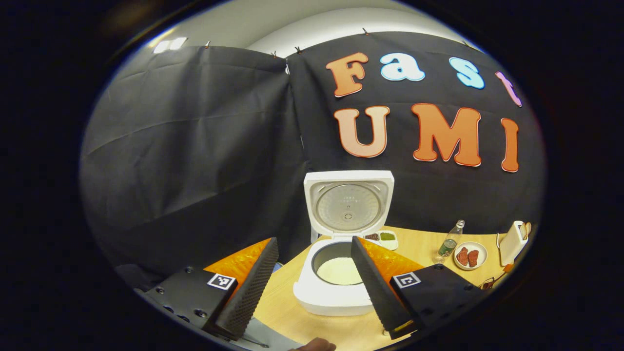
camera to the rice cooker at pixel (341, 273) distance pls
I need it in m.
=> Somewhere near 0.423 m.
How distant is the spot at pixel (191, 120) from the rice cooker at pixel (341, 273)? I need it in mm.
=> About 902 mm.
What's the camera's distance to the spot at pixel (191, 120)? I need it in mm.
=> About 486 mm from the camera.
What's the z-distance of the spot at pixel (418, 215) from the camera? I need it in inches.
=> I'd say 26.3 in.
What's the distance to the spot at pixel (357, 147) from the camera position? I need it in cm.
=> Looks like 82.9 cm.
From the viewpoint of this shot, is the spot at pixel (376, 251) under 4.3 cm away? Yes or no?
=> No.
